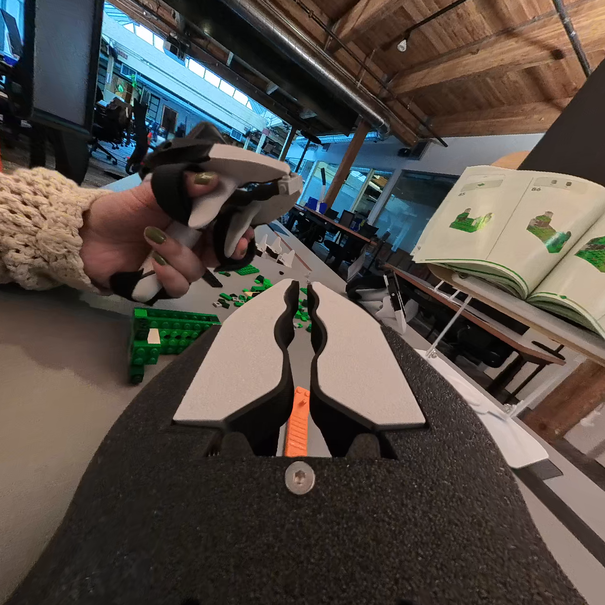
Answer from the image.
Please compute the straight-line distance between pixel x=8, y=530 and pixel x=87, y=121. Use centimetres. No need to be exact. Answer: 87
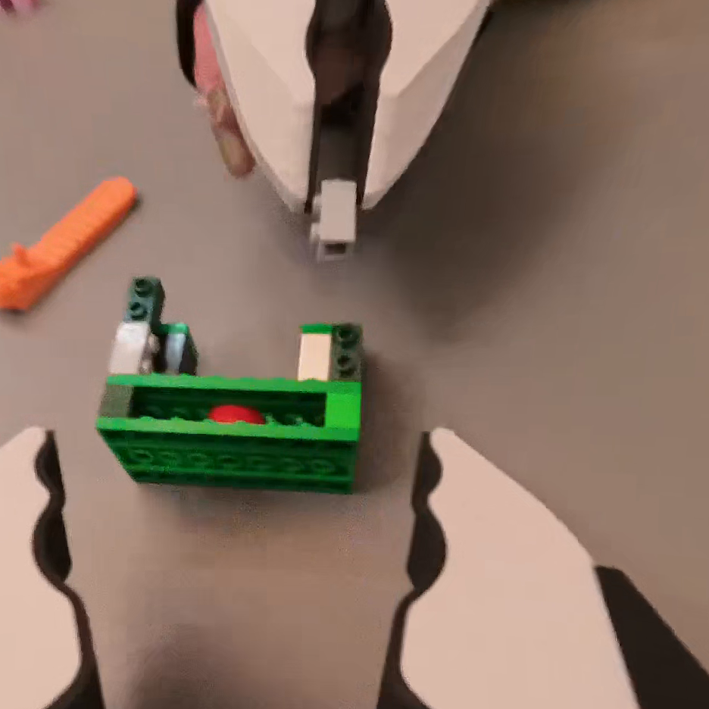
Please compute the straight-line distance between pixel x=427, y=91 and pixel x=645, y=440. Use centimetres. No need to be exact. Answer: 11
